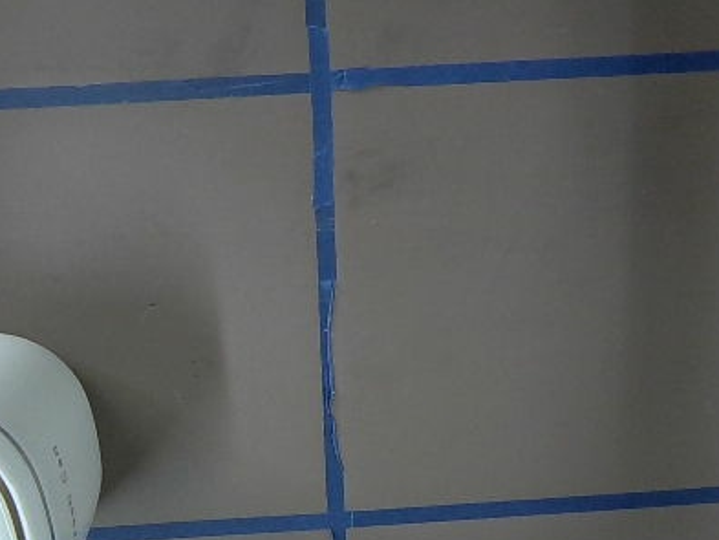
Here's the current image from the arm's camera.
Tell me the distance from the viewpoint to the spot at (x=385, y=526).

0.474 meters

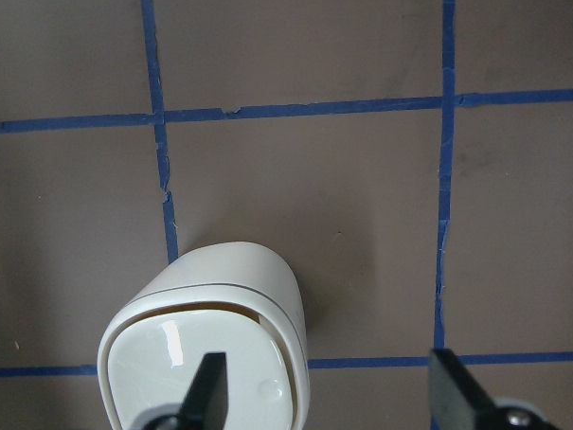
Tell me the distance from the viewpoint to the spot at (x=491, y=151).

0.366 meters

